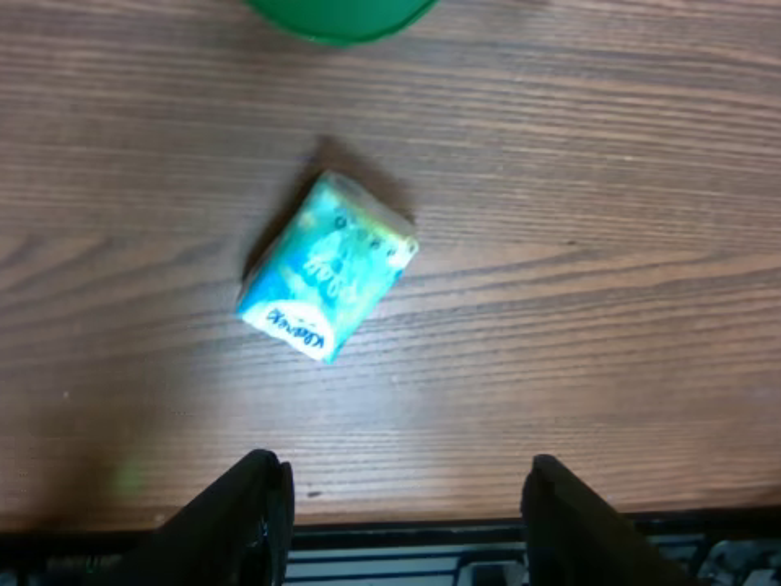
Quick one: fingertip distance to the teal packet seen at (342, 251)? (in cm)

13.8

